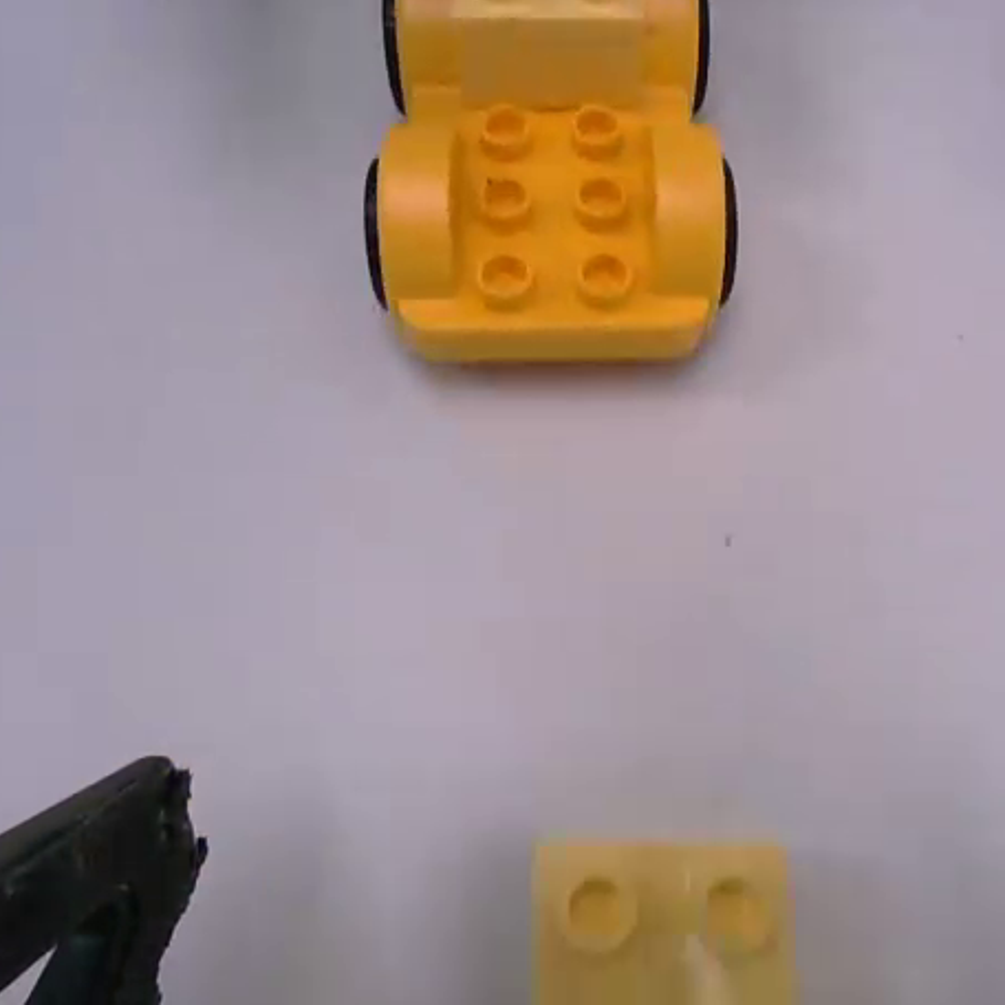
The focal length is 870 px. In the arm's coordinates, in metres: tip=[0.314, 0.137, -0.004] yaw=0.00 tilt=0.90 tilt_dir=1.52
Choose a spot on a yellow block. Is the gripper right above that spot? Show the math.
Yellow block: pixel (662, 917)
Spot straight below the gripper: (596, 826)
Offset right in the image ≈ 0.007 m
Offset up in the image ≈ -0.012 m
Image right, in the arm's axes = (cos(yaw), sin(yaw)) = (cos(0.00), sin(0.00)) = (1.000, 0.000)
Image up, in the arm's axes = (-sin(yaw), cos(yaw)) = (0.000, 1.000)
Move = offset right × image right + offset up × image up = 0.007 × (1.000, 0.000) + (-0.012) × (0.000, 1.000) = (0.007, -0.012) m
New position = tip + move = (0.314, 0.137) + (0.007, -0.012) = (0.321, 0.125) m
Distance to move = √(0.007² + (-0.012)²) = 0.014 m
Lined up (within 0.02 m)? 0.014 < 0.02, so yes
